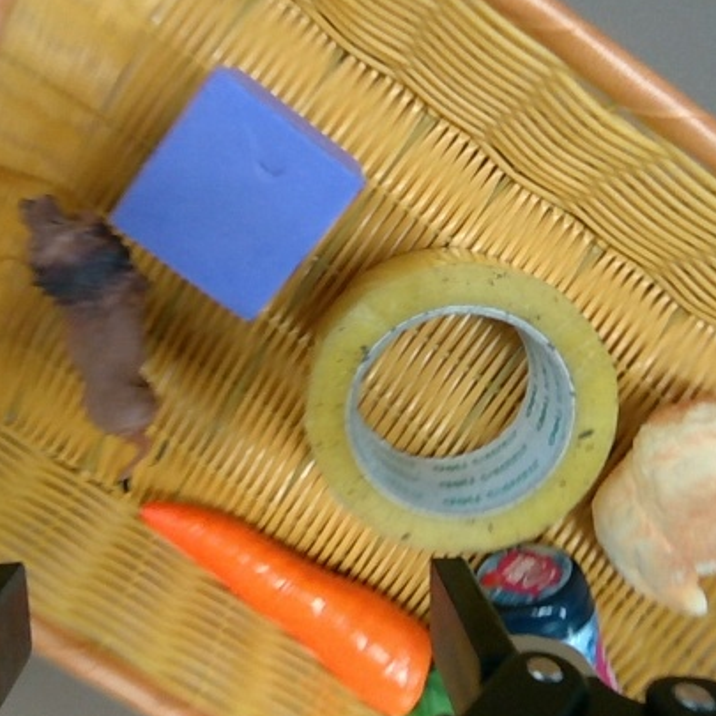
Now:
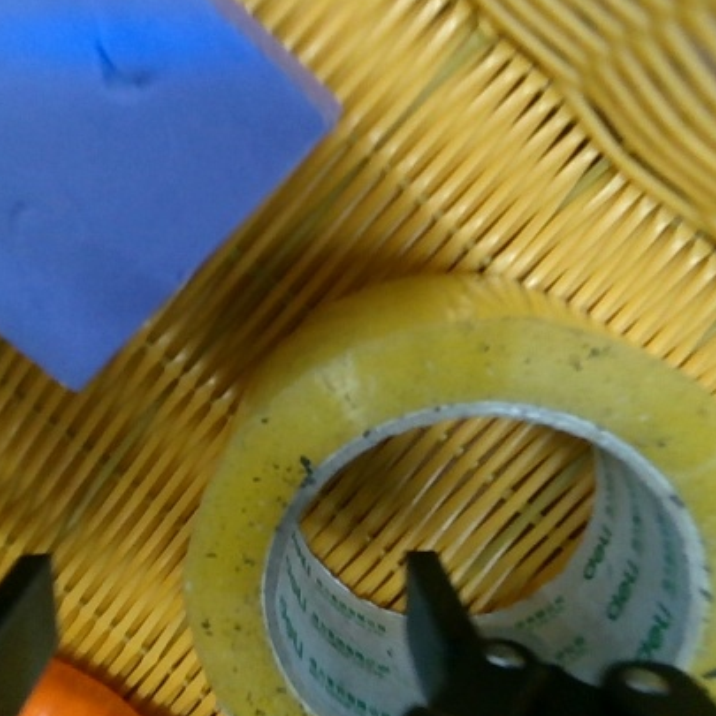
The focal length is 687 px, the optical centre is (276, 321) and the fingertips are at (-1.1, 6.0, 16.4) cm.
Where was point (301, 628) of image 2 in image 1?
[367, 457]
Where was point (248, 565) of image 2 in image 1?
[338, 408]
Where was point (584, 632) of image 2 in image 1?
[526, 441]
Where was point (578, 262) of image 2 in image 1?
[501, 234]
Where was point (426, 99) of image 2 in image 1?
[405, 152]
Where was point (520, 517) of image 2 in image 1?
[488, 390]
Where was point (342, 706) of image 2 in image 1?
[394, 488]
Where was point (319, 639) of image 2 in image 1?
[378, 461]
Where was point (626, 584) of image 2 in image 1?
[544, 409]
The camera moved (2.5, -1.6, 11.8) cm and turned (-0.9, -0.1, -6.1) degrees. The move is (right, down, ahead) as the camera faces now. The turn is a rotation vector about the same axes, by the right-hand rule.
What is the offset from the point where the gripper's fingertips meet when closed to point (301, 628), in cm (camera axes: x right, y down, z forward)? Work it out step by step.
Same point in image 1: (367, 457)
Lens distortion: small
Corrected for the turn = (367, 457) rotated by (0.9, 0.1, 6.1) degrees = (354, 455)
Parallax in y = 455 - 628 = -173 px
Pixels from centre = 455 - 321 = 134 px
Depth = (focal length × move down - pixels from centre × move ahead) / parallax = (687 × (-1.6) - 134 × 11.8) / (-173) = (-1099.2 - 1581.2) / (-173) = -2680.4 / (-173) = 15.5 cm
Right of the camera = (x - centre x) × depth / focal length = (301 - 276) × 15.5 / 687 = 0.6 cm
Down from the camera = (y - centre y) × depth / focal length = (628 - 321) × 15.5 / 687 = 6.9 cm
From the fingertips = (right, down, depth) - fingertips = (0.6, 6.9, 15.5) - (-1.1, 6.0, 16.4) = (1.7, 0.9, -0.9) cm
Between the fingers? yes
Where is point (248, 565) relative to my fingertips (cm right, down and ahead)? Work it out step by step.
Same point in image 1: (338, 408)
Lens distortion: small
Corrected for the turn = (338, 408) rotated by (0.9, 0.1, 6.1) degrees = (330, 403)
Parallax in y = 403 - 565 = -162 px
Pixels from centre = 403 - 321 = 82 px
Depth = (focal length × move down - pixels from centre × move ahead) / parallax = (687 × (-1.6) - 82 × 11.8) / (-162) = (-1099.2 - 967.6) / (-162) = -2066.8 / (-162) = 12.8 cm
Right of the camera = (x - centre x) × depth / focal length = (248 - 276) × 12.8 / 687 = -0.5 cm
Down from the camera = (y - centre y) × depth / focal length = (565 - 321) × 12.8 / 687 = 4.5 cm
From the fingertips = (right, down, depth) - fingertips = (-0.5, 4.5, 12.8) - (-1.1, 6.0, 16.4) = (0.6, -1.5, -3.6) cm
Between the fingers? maybe
